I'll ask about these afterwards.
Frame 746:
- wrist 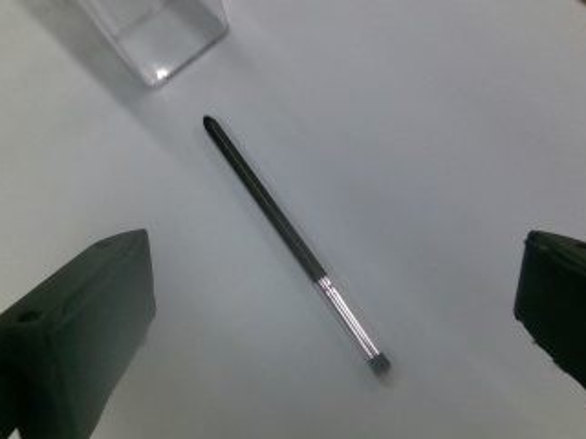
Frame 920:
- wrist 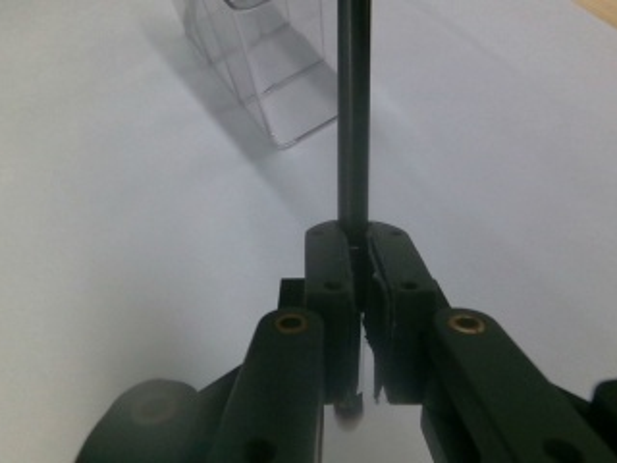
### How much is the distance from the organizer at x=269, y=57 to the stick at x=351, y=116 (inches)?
Roughly 4.4 in in a straight line.

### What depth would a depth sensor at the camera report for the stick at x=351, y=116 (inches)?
Looks like 3.2 in.

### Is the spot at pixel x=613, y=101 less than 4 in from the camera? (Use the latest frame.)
No

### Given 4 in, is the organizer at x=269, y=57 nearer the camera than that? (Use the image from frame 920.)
No

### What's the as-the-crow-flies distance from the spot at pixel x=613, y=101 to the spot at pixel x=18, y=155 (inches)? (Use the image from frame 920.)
Estimated: 13.2 in.

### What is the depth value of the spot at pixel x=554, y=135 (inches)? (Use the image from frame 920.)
Roughly 8.4 in.

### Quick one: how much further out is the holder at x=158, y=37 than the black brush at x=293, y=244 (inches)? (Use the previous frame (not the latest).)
The holder at x=158, y=37 is farther by 1.3 in.

